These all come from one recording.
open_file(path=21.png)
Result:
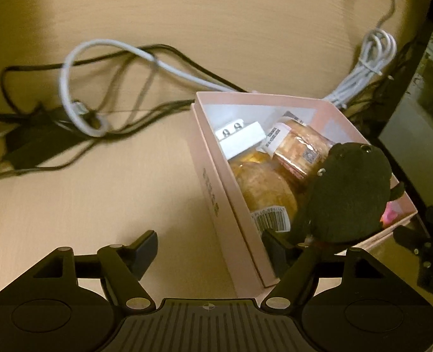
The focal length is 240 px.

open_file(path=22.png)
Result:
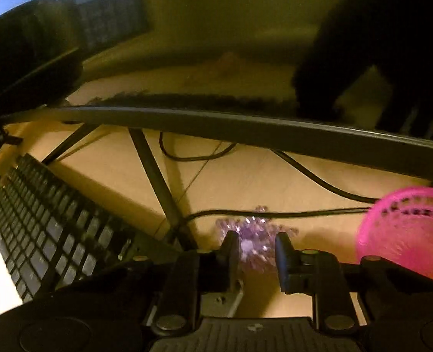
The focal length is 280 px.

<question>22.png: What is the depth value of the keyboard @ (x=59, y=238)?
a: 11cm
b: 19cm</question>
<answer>b</answer>
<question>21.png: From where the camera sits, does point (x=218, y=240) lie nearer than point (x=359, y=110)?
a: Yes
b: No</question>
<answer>a</answer>
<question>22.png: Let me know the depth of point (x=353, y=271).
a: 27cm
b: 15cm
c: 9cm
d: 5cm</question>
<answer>c</answer>
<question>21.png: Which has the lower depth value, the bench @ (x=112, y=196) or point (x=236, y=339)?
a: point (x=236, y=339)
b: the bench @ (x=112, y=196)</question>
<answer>a</answer>
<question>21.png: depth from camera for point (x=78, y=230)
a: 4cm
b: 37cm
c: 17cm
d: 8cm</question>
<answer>c</answer>
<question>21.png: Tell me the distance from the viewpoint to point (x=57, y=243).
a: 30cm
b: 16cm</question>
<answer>b</answer>
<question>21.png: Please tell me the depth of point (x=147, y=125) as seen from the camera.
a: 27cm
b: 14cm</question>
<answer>a</answer>
